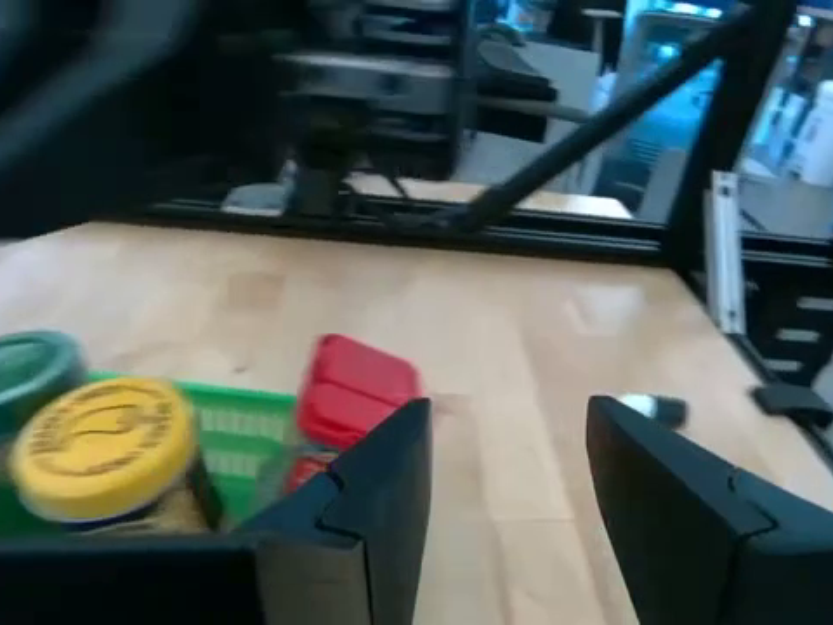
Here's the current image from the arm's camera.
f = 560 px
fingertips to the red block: 4.6 inches
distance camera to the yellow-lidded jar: 6.5 inches
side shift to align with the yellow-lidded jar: left by 4.5 inches
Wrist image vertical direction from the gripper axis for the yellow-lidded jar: down
